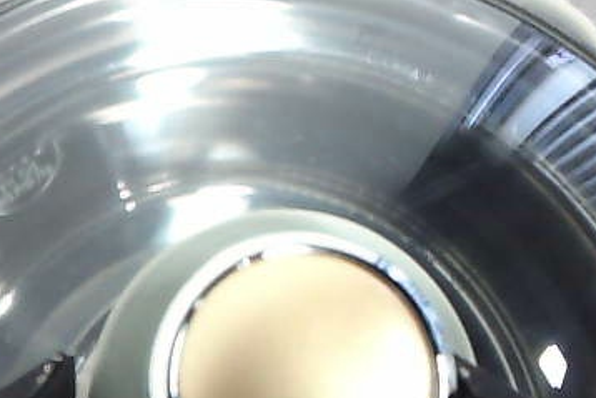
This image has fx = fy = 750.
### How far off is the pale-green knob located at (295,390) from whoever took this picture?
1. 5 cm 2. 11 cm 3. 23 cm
2.

